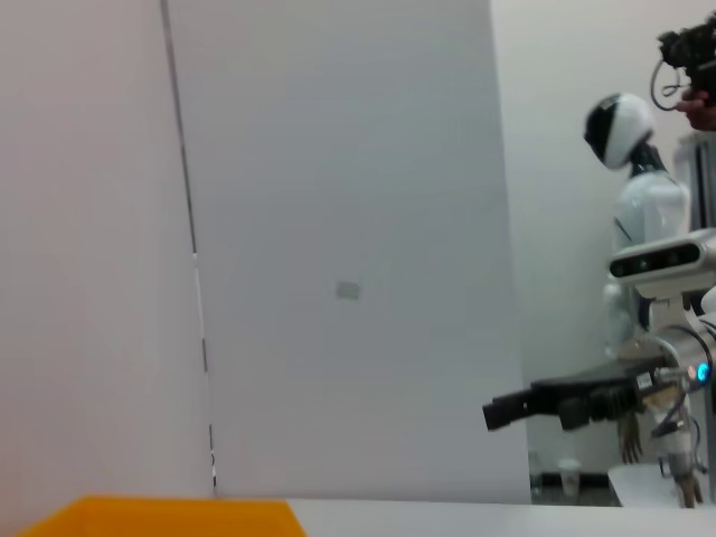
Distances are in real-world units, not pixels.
If I drew a straight line from pixel [379, 142] to pixel [384, 459], how long would it be? -> roughly 385 mm
What's the camera depth reading for pixel [243, 195]? -> roughly 856 mm
How far away does pixel [324, 358] sit from the point where this was shot? -> roughly 845 mm
Please report the distance between the lens and pixel [379, 142]. -> roughly 818 mm
Could you estimate how far pixel [192, 454] is from the camera? -> roughly 835 mm
Guess how far pixel [213, 138] is from the lens. -> roughly 859 mm
